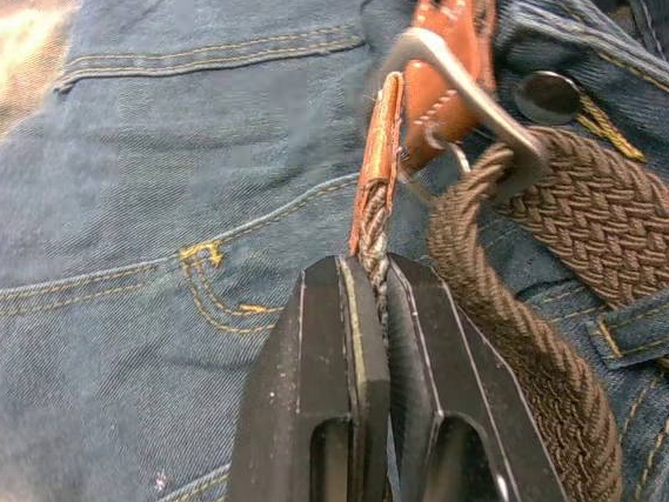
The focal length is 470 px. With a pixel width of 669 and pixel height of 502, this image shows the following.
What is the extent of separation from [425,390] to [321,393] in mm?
14

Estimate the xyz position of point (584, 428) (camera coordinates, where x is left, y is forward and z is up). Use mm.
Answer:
(-46, 84, -33)

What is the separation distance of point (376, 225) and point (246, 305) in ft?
0.212

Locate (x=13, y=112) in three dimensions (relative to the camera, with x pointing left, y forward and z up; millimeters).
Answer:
(129, 185, 56)

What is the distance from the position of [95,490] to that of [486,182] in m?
0.136

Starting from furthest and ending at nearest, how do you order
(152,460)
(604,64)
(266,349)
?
(152,460)
(604,64)
(266,349)

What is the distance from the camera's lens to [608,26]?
3.67 inches

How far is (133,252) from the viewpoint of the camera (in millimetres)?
152

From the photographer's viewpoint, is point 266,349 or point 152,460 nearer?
point 266,349

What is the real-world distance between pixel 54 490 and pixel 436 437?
13.0 centimetres

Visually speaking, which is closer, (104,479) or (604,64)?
(604,64)

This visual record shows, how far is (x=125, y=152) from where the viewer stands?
0.162 metres

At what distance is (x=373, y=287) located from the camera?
8.2cm

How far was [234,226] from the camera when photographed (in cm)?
14.7

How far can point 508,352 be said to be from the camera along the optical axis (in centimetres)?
8.6

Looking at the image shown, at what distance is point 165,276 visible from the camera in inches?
5.79

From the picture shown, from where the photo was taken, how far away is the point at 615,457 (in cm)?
8.2

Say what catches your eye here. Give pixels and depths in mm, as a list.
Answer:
- silver buckle (469, 81): 90 mm
- braided belt (580, 222): 97 mm
